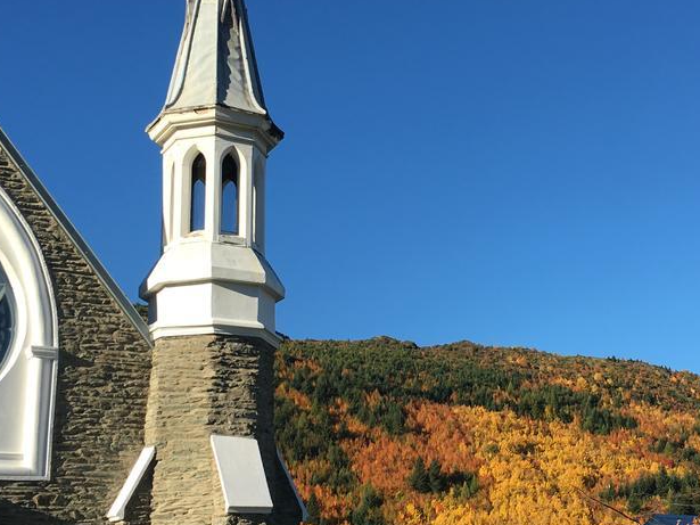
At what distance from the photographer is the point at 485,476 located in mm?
59598

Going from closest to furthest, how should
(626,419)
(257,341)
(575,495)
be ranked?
(257,341) < (575,495) < (626,419)

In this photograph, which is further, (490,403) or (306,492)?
(490,403)

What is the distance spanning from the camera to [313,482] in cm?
5797

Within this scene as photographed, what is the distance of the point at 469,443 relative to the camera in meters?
65.8

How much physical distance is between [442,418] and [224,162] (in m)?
56.9

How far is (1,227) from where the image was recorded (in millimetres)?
14204

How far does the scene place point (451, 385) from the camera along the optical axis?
259 feet

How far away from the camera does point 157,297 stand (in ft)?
47.6

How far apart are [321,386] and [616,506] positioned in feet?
92.9

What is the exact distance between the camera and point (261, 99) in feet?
51.2

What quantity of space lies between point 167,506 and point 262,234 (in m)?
4.06

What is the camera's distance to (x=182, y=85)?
15527 mm

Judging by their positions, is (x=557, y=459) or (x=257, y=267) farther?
(x=557, y=459)

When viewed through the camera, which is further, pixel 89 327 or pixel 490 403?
pixel 490 403

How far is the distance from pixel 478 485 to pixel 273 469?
45.5 metres

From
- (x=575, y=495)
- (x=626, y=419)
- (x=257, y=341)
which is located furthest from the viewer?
(x=626, y=419)

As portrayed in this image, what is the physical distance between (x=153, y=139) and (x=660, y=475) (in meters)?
46.2

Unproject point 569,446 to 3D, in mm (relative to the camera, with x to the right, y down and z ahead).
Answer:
(13830, 11629, 64222)

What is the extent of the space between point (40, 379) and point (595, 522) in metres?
41.3

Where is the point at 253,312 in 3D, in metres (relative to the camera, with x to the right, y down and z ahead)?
(-1.29, 0.68, 14.19)

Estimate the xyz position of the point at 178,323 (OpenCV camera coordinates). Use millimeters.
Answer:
(-2257, 820, 14024)

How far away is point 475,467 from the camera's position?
201ft
